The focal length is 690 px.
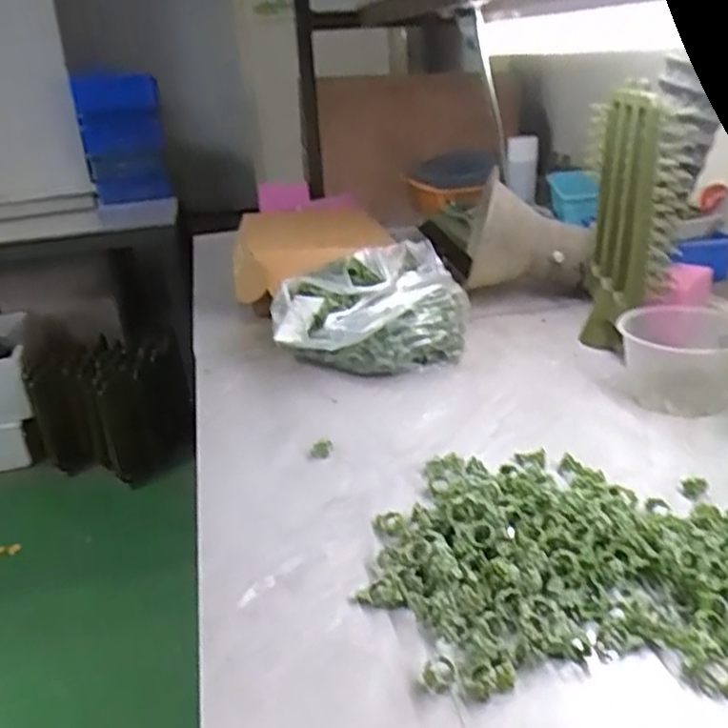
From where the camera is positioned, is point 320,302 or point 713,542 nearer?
point 713,542

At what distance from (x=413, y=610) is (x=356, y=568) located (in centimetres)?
6.9

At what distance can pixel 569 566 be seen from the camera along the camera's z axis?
1.687ft

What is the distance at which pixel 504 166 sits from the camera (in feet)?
4.002

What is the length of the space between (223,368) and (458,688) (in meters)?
0.618

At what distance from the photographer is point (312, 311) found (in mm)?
963

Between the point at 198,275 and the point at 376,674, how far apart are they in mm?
949

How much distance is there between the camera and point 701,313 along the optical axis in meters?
0.813

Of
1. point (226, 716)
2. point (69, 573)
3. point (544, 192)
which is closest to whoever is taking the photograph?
point (226, 716)

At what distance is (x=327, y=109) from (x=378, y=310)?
0.906 meters

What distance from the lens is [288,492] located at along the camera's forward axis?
689 millimetres

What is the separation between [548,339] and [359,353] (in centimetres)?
29.5

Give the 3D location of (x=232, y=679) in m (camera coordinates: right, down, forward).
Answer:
(-0.090, 0.216, 0.472)

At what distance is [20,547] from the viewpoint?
6.018ft

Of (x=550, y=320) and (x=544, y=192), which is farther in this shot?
(x=544, y=192)

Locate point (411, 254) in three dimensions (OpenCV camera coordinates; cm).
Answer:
(6.9, -15.9, 100.5)

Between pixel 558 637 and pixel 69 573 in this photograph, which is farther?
pixel 69 573

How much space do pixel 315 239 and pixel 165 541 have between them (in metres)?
0.940

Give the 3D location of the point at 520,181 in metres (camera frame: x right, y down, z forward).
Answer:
(0.285, -0.332, 1.252)

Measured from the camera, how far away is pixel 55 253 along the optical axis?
2020 mm

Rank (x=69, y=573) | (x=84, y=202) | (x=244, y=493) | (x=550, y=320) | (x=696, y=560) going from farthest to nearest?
(x=84, y=202) > (x=69, y=573) > (x=550, y=320) > (x=244, y=493) > (x=696, y=560)

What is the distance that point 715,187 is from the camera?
1175 millimetres

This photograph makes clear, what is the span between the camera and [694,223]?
114.8cm
